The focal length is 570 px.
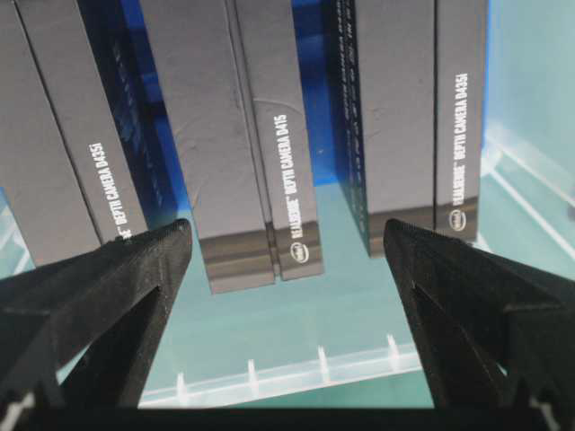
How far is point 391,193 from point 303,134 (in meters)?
0.052

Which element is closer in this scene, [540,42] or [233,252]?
[233,252]

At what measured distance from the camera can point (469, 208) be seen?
27.6 cm

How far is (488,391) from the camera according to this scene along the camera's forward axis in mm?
122

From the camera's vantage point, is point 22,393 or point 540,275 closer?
point 22,393

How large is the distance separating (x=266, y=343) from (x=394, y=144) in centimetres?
11.5

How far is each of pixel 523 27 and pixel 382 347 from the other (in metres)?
0.188

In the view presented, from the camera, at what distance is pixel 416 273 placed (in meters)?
0.137

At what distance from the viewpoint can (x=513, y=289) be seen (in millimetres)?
103

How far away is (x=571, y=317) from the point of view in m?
0.091

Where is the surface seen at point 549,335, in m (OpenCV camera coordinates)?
(0.042, 0.019, 0.088)

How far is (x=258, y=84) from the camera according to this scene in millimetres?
232

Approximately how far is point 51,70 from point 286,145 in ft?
0.324

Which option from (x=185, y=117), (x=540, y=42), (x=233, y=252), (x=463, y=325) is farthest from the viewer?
(x=540, y=42)

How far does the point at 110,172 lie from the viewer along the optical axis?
0.246 metres

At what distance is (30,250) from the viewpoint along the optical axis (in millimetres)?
257

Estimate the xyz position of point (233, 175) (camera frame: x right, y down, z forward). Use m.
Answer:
(-0.019, -0.016, 0.250)

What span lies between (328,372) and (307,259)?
0.053 m

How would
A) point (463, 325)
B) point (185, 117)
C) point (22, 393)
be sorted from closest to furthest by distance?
point (22, 393) → point (463, 325) → point (185, 117)

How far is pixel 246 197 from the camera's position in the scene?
255 mm

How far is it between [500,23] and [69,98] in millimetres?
234

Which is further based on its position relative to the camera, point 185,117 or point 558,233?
point 558,233

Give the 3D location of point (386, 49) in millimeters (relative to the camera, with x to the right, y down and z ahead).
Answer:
(44, -65, 230)
